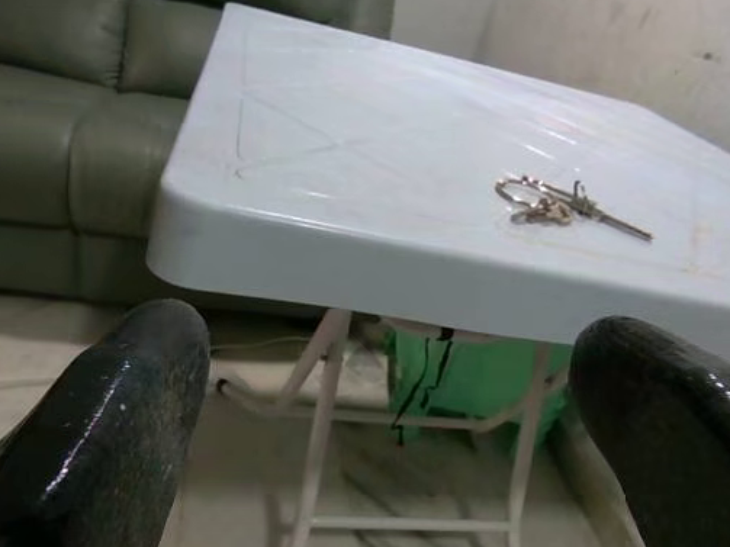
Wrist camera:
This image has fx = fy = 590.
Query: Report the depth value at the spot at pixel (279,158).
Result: 33.0 centimeters.
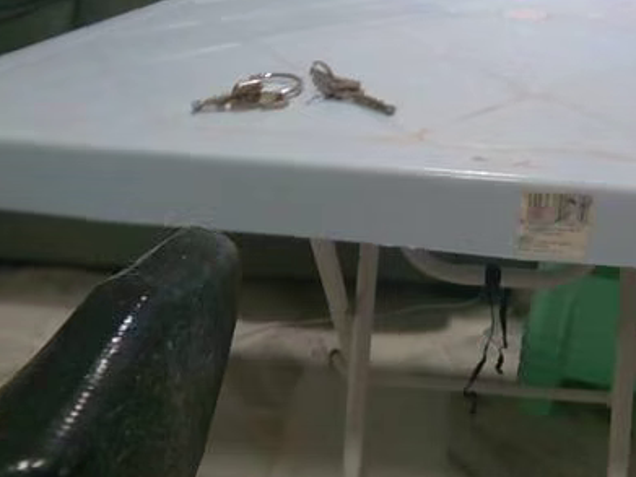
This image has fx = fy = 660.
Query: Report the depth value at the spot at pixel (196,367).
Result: 8.1 centimeters.
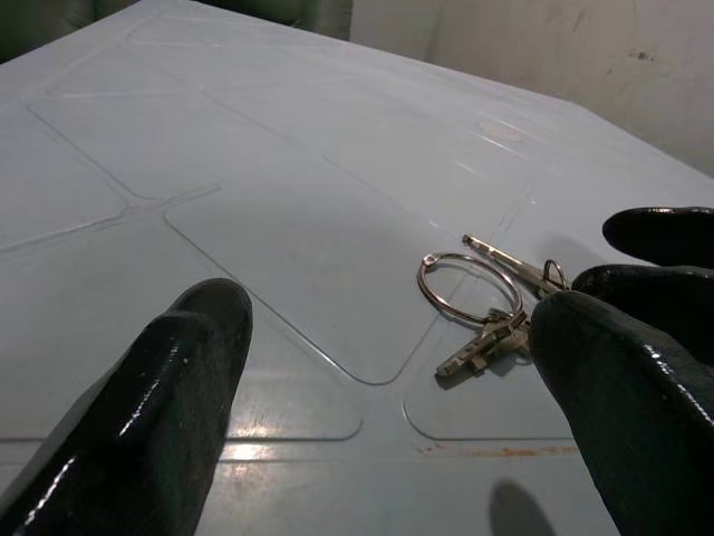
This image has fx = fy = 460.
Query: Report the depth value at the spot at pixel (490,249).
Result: 20.0 centimeters.
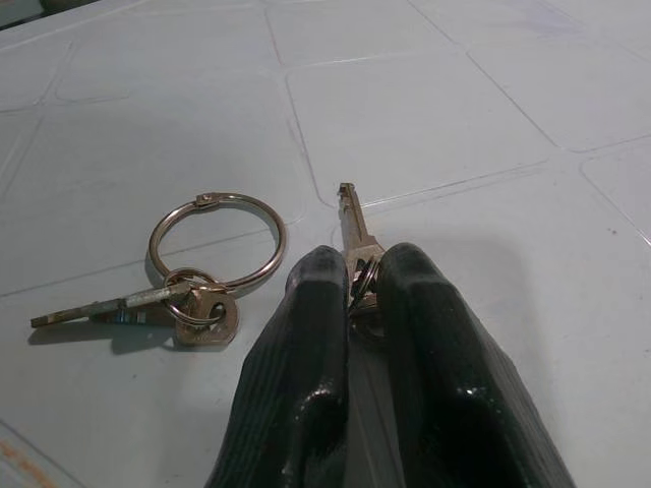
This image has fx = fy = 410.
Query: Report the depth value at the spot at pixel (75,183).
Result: 13.4 centimeters.
